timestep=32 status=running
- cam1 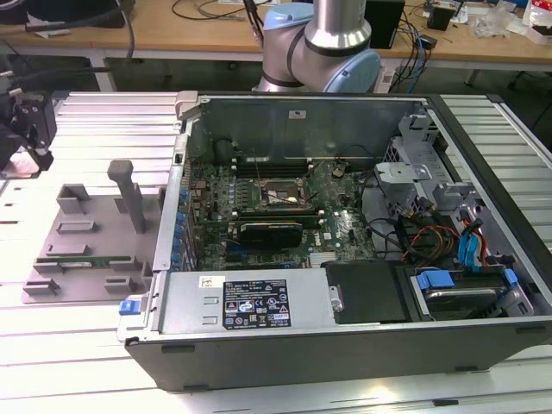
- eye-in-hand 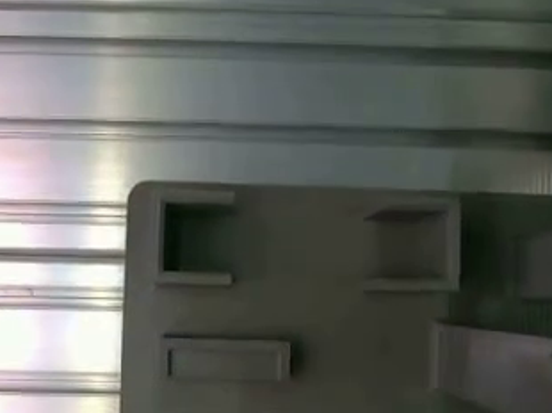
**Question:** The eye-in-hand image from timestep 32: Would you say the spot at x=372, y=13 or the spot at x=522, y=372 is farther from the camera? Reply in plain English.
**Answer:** The spot at x=372, y=13, by depth.

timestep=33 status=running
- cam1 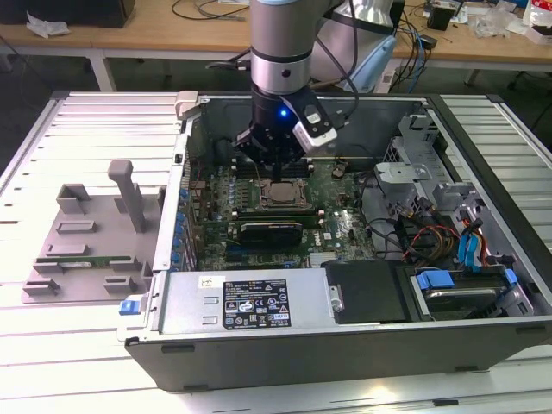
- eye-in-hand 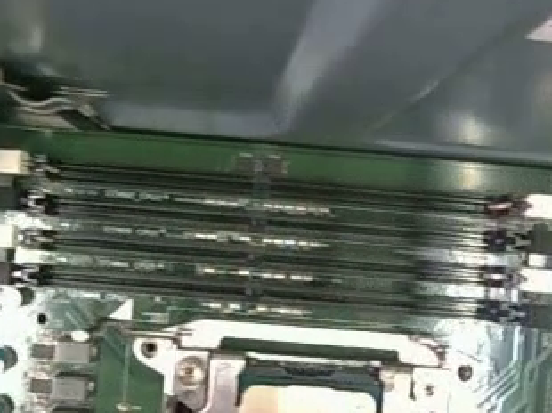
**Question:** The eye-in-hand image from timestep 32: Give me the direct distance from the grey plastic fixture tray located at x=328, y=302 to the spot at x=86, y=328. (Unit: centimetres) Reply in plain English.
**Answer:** About 11.2 cm, straight-line.

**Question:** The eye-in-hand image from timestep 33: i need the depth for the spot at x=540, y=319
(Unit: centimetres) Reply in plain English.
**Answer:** Depth: 20.1 cm.

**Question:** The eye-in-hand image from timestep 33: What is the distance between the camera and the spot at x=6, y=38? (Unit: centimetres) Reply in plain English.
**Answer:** Looks like 14.2 cm.

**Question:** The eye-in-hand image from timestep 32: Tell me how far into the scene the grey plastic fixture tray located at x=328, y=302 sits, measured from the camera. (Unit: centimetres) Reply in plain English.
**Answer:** 32.4 cm or so.

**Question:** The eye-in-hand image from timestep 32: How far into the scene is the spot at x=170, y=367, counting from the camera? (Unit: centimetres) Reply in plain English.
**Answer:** Roughly 30.3 cm.

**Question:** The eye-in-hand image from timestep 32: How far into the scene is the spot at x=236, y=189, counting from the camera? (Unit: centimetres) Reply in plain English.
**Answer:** Approximately 32.6 cm.

